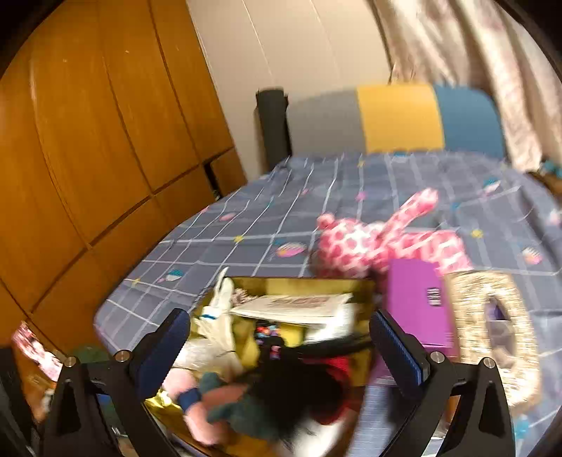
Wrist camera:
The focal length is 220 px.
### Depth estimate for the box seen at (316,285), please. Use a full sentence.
The box seen at (316,285) lies at roughly 12.6 in from the camera.

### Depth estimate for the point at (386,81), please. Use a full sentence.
The point at (386,81) lies at roughly 31.5 in from the camera.

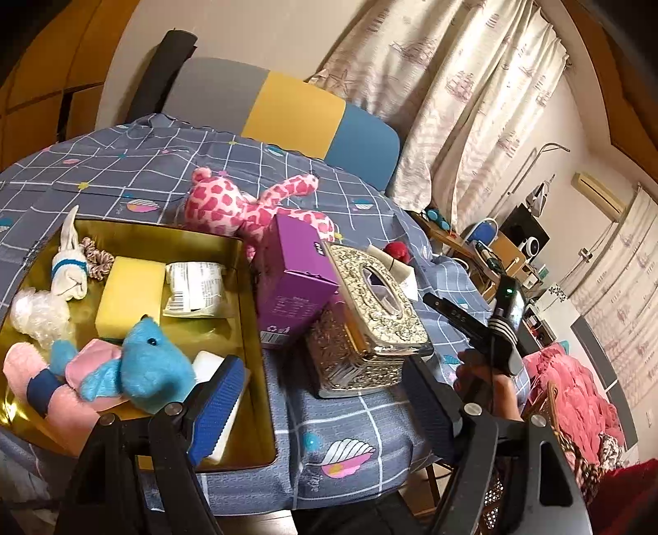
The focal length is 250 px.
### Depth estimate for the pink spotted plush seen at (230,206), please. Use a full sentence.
The pink spotted plush seen at (230,206) lies at roughly 12.5 in from the camera.

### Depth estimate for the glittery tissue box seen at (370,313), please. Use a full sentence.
The glittery tissue box seen at (370,313) lies at roughly 9.6 in from the camera.

